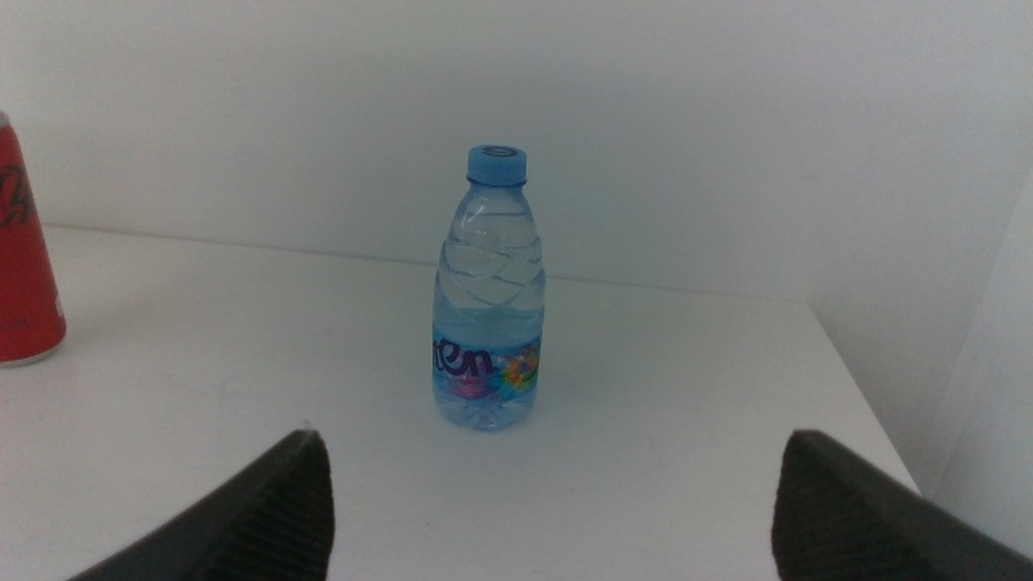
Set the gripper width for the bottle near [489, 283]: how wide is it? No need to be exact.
6 cm
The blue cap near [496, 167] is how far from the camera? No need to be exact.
38 cm
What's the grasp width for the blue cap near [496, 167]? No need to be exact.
3 cm
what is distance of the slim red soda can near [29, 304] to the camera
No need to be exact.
46 cm
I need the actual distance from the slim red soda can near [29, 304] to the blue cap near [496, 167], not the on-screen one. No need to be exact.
31 cm
